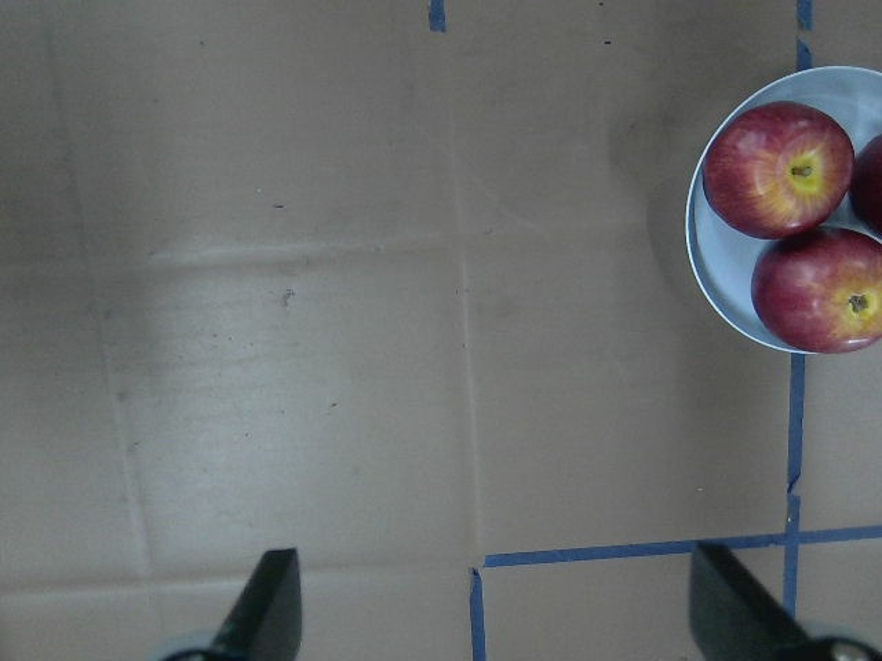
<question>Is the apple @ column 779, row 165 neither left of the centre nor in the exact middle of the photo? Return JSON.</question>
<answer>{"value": "yes"}</answer>
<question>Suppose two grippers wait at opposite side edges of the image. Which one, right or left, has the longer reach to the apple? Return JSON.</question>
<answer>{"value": "left"}</answer>
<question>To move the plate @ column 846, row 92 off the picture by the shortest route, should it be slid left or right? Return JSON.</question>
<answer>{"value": "right"}</answer>
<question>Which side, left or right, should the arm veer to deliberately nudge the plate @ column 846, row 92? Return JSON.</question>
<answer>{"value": "right"}</answer>
